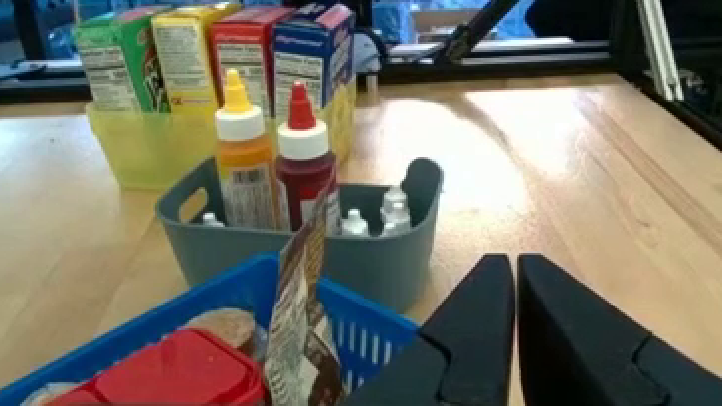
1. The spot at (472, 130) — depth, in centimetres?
It's 61.2 cm away.
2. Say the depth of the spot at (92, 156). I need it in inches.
Looks like 23.9 in.
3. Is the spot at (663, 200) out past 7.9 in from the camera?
yes
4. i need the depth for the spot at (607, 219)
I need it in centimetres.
Depth: 44.4 cm.
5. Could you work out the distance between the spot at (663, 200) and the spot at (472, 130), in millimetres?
Straight line: 203 mm.
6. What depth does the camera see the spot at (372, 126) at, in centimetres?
The spot at (372, 126) sits about 63.2 cm away.
